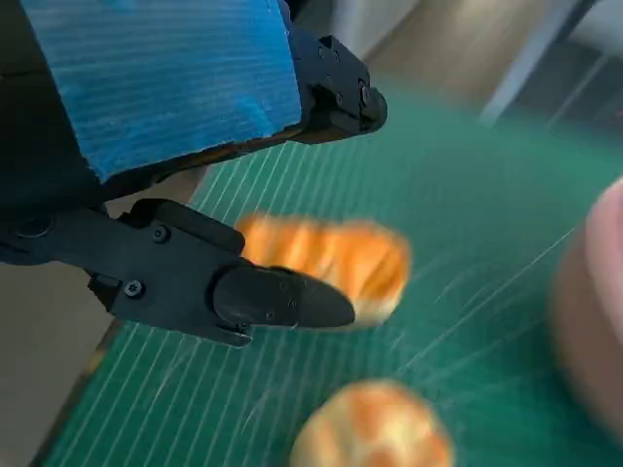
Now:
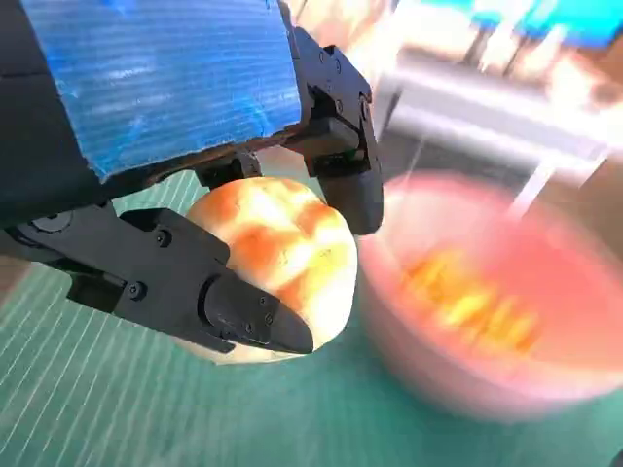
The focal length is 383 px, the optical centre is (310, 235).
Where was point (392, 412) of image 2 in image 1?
[562, 445]
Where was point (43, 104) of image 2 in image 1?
on the gripper
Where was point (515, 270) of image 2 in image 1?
out of view
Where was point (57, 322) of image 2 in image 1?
hidden
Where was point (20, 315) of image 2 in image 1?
hidden
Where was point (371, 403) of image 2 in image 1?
[536, 428]
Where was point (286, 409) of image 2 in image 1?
[440, 413]
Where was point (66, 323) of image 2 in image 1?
hidden
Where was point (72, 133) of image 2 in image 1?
on the gripper
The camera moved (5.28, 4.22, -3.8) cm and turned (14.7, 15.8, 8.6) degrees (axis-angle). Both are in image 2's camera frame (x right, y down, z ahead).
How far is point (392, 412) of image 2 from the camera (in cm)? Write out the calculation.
In image 1: (562, 445)
Lens distortion: small
Corrected for the turn = (562, 445) rotated by (-14.7, -15.8, -8.6) degrees = (493, 513)
Parallax in x = 493 - 392 = 101 px
Pixels from centre = 493 - 310 = 183 px
Depth = (focal length × move right - pixels from centre × move ahead) / parallax = (383 × 5.28 - 183 × (-3.8)) / 101 = (2022.24 - (-695.4)) / 101 = 2717.64 / 101 = 26.9 cm
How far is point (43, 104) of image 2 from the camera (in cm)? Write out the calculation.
In image 1: it moves with the camera, so can't triangulate
Depth ≈ 4.9 cm
